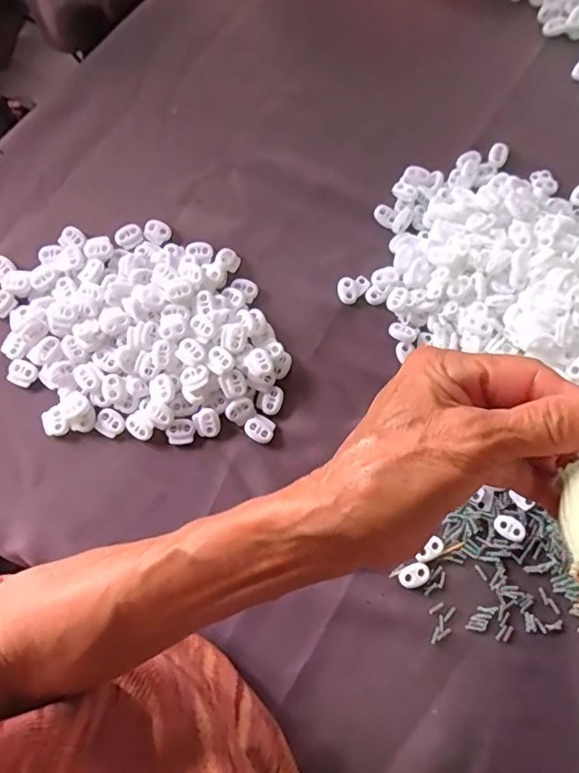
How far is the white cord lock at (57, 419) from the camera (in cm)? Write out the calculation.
Edges: (49, 409), (64, 435)
Real span ≈ 2.3 cm
Span in pixels = √((64 − 49)² + (435 − 409)²) = 30 px
Focal length ≈ 540 px
Depth = focal length × real span / span in pixels = 540 × 2.3 / 30 = 41.4 cm
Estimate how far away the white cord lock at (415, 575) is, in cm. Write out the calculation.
Edges: (397, 575), (430, 575)
Real span ≈ 2.4 cm
Span in pixels = 430 − 397 = 33 px
Depth = focal length × real span / span in pixels = 540 × 2.4 / 33 = 39.3 cm
